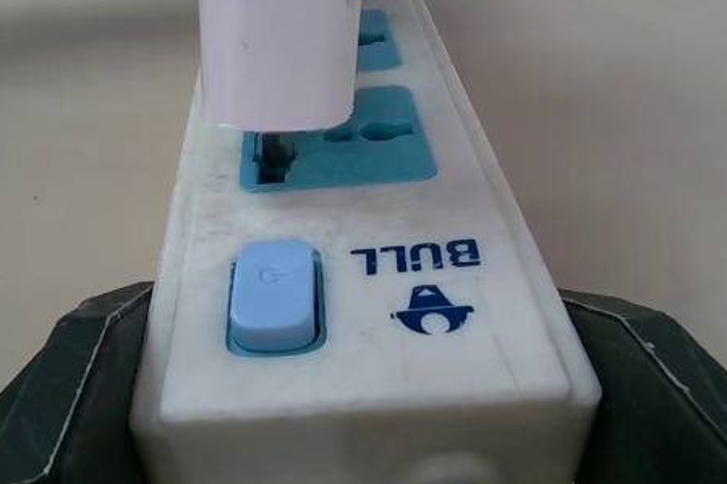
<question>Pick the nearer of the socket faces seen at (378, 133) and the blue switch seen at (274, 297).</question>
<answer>The blue switch</answer>
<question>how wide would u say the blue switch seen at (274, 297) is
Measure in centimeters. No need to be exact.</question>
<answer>1 cm</answer>
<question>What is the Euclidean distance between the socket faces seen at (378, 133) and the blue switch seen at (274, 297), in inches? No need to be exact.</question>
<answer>2 in</answer>
